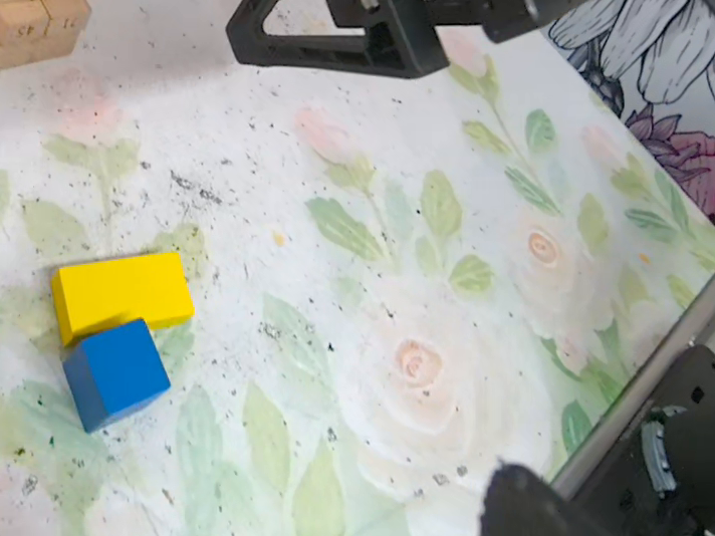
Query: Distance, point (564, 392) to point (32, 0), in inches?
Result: 14.3 in
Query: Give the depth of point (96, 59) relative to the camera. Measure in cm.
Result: 35.5 cm
